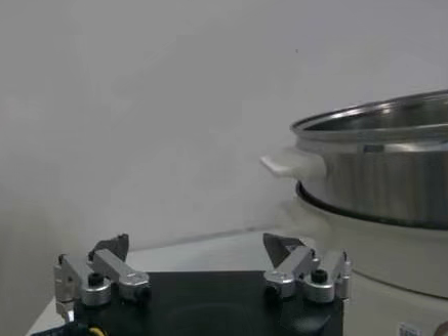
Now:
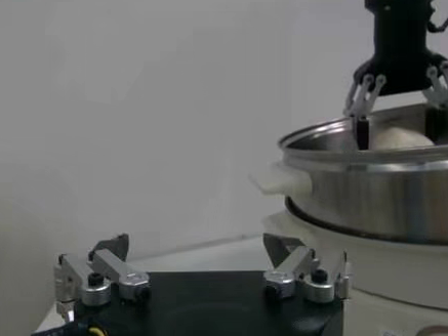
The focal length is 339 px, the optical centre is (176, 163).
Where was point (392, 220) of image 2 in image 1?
[412, 205]
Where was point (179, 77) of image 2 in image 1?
[189, 64]
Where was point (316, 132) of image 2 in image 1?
[332, 119]
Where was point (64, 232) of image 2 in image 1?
[68, 220]
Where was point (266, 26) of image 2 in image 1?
[279, 13]
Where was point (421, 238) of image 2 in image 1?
[444, 223]
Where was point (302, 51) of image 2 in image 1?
[317, 40]
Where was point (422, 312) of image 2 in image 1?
[443, 304]
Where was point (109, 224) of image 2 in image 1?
[114, 214]
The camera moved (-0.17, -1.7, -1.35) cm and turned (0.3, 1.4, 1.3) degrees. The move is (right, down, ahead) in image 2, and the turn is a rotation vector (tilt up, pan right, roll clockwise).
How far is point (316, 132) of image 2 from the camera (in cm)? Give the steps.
In image 1: (332, 119)
Lens distortion: small
Corrected for the turn = (332, 119) rotated by (-0.3, -1.4, -1.3) degrees = (321, 118)
Parallax in y = 118 − 132 = -14 px
Pixels from centre = 118 − 163 = -45 px
Depth = (focal length × move down − pixels from centre × move ahead) / parallax = (339 × (-1.7) − (-45) × (-1.35)) / (-14) = (-576.3 − 60.75) / (-14) = -637.05 / (-14) = 45.5 cm
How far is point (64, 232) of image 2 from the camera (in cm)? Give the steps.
In image 1: (68, 220)
Lens distortion: small
Corrected for the turn = (68, 220) rotated by (-0.3, -1.4, -1.3) degrees = (60, 225)
Parallax in y = 225 − 232 = -7 px, too small to triangulate
Estimated depth ≈ 72.5 cm
